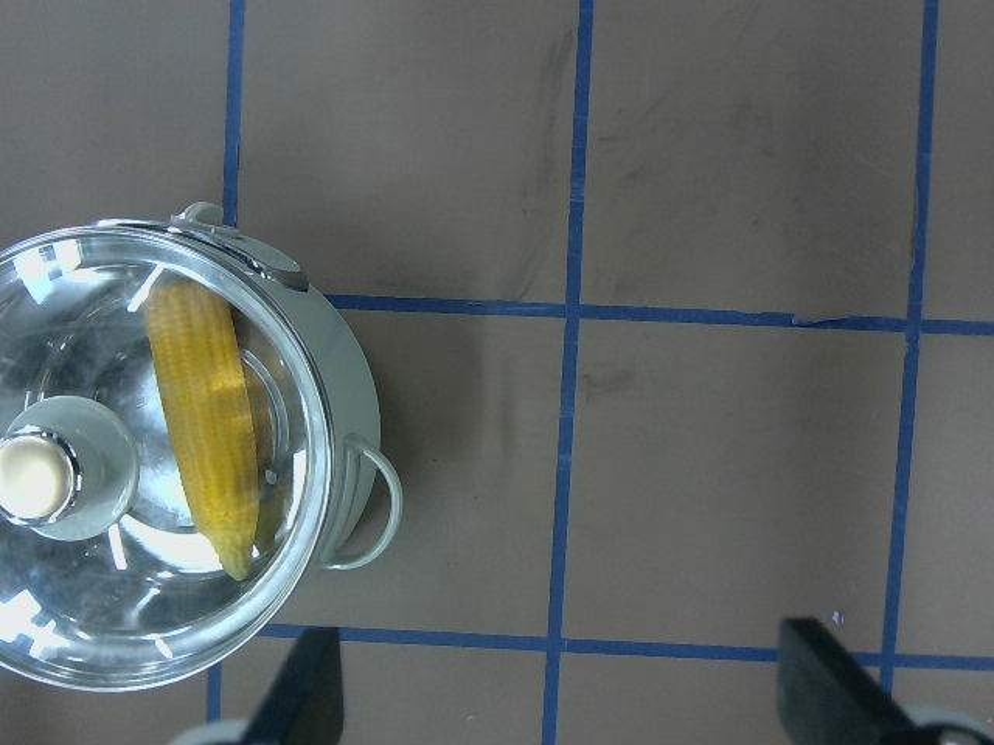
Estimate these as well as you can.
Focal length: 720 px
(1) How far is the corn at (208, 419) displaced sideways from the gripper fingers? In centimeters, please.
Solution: 18.2 centimeters to the left
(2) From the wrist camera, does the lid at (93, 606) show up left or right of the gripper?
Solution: left
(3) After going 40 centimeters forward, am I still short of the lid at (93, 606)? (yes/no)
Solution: no
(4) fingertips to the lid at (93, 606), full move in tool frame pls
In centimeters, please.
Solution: 25.1 centimeters to the left, then 10.2 centimeters down, then 25.2 centimeters forward
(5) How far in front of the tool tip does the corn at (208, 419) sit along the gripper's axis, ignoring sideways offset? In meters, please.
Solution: approximately 0.259 meters
